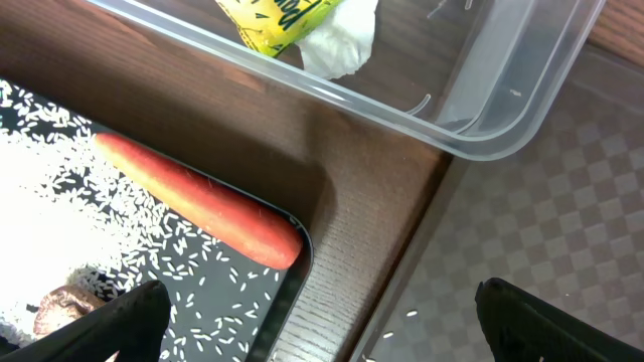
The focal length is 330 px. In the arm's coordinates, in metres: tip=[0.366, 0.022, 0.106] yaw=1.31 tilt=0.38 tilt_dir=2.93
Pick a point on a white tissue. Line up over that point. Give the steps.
White tissue: at (336, 45)
Spot straight below the gripper: (326, 221)
Gap right in the picture ≈ 0.004 m
Gap up in the picture ≈ 0.102 m
Picture right, in the arm's axes = (cos(yaw), sin(yaw)) = (cos(1.31), sin(1.31)) = (0.258, 0.966)
Picture up, in the arm's axes = (-sin(yaw), cos(yaw)) = (-0.966, 0.258)
Move = gap right * picture right + gap up * picture up = 0.004 * (0.258, 0.966) + 0.102 * (-0.966, 0.258) = (-0.097, 0.030) m
New position = tip + move = (0.366, 0.022) + (-0.097, 0.030) = (0.269, 0.052) m
Length of the move = sqrt((-0.097)^2 + 0.030^2) = 0.102 m
Lined up before the move (within 0.02 m)? 0.102 >= 0.02, so no
